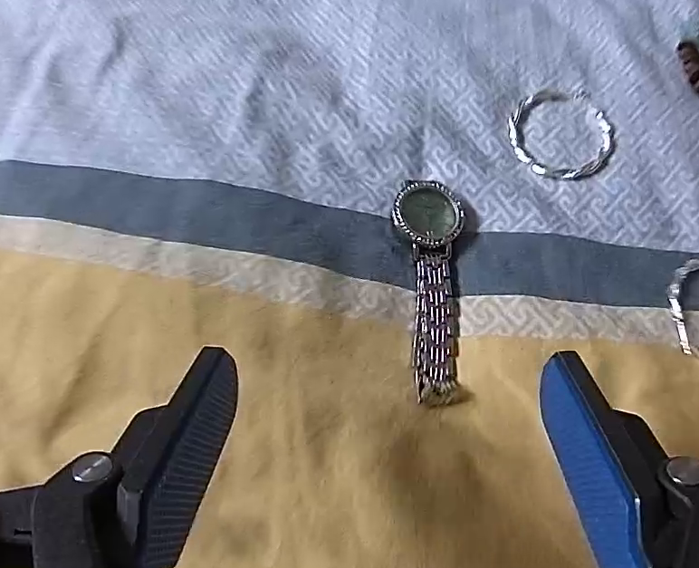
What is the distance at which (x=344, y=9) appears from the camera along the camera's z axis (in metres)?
0.224

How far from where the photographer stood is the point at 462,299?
16.8 cm

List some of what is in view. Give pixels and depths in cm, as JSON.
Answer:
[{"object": "silver watch", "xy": [430, 266], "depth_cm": 17.2}]

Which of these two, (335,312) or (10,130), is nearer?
(335,312)

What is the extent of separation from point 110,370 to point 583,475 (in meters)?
0.129

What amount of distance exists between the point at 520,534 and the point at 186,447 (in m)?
0.095

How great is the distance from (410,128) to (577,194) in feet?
0.209

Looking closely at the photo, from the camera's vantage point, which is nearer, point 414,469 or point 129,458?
point 129,458

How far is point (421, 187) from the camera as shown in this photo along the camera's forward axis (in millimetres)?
183

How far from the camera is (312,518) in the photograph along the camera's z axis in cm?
14.0

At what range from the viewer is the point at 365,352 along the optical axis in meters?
0.159

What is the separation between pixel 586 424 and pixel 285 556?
0.088m

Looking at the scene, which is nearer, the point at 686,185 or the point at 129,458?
the point at 129,458

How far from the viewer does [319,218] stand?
178mm

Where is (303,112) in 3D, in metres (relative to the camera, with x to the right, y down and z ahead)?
(-0.017, -0.062, 0.197)

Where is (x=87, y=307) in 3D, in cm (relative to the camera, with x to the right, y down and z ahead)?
(-8.2, 0.9, 16.2)

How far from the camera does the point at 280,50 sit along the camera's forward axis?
21.3 cm

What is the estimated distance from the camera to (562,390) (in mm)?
104
